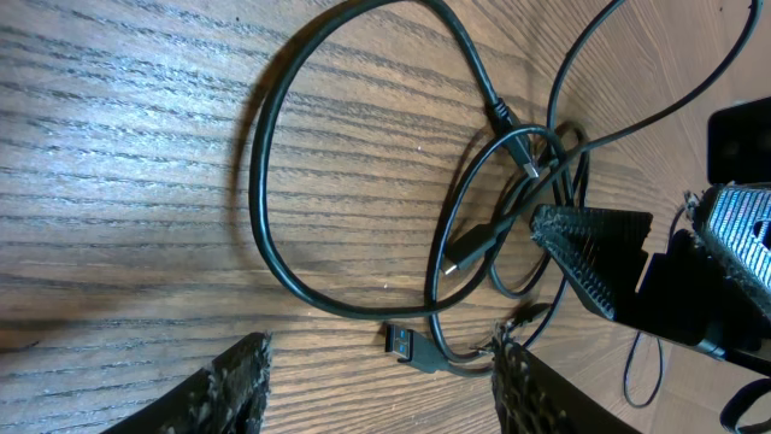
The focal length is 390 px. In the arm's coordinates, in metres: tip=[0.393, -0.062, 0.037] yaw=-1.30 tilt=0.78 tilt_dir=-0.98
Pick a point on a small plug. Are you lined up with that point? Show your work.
Small plug: pixel (416, 351)
Going straight down, the gripper lands at: (290, 297)
Error right in the image: about 0.063 m
Error up in the image: about -0.047 m
Image right, in the arm's axes = (cos(yaw), sin(yaw)) = (cos(-1.30), sin(-1.30)) = (0.267, -0.964)
Image up, in the arm's axes = (-sin(yaw), cos(yaw)) = (0.964, 0.267)
Move = error right * image right + error up * image up = 0.063 * (0.267, -0.964) + (-0.047) * (0.964, 0.267) = (-0.028, -0.073) m
New position = tip + move = (0.393, -0.062) + (-0.028, -0.073) = (0.365, -0.135) m
Distance to move = sqrt((-0.028)^2 + (-0.073)^2) = 0.078 m
Lined up (within 0.02 m)? 0.078 >= 0.02, so no
